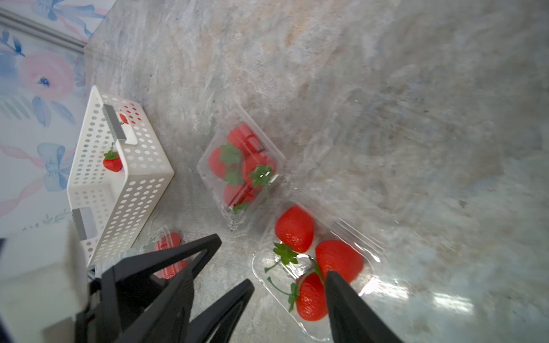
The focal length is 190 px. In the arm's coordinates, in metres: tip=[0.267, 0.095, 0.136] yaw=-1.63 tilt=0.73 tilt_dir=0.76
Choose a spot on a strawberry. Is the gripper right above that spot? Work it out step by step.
Strawberry: pixel (338, 257)
Going straight down, the gripper lands at: (330, 224)
Gap right in the picture: about 0.014 m
Gap up in the picture: about -0.019 m
Picture right, in the arm's axes = (cos(yaw), sin(yaw)) = (cos(-1.63), sin(-1.63)) = (-0.059, -0.998)
Picture up, in the arm's axes = (-sin(yaw), cos(yaw)) = (0.998, -0.059)
Move = gap right * picture right + gap up * picture up = 0.014 * (-0.059, -0.998) + (-0.019) * (0.998, -0.059) = (-0.020, -0.013) m
Goal = tip + move = (0.267, 0.095) + (-0.020, -0.013) = (0.247, 0.082) m
Distance to move = sqrt((-0.020)^2 + (-0.013)^2) = 0.024 m
Lined up (within 0.02 m)? 0.024 >= 0.02, so no
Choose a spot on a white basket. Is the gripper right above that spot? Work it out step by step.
White basket: pixel (121, 195)
Going straight down, the gripper lands at: (330, 224)
Gap right in the picture: about -0.300 m
Gap up in the picture: about 0.015 m
Picture right, in the arm's axes = (cos(yaw), sin(yaw)) = (cos(-1.63), sin(-1.63)) = (-0.059, -0.998)
Picture up, in the arm's axes = (-sin(yaw), cos(yaw)) = (0.998, -0.059)
Move = gap right * picture right + gap up * picture up = -0.300 * (-0.059, -0.998) + 0.015 * (0.998, -0.059) = (0.033, 0.299) m
Goal = tip + move = (0.267, 0.095) + (0.033, 0.299) = (0.300, 0.394) m
Distance to move = sqrt(0.033^2 + 0.299^2) = 0.301 m
Lined up (within 0.02 m)? 0.301 >= 0.02, so no
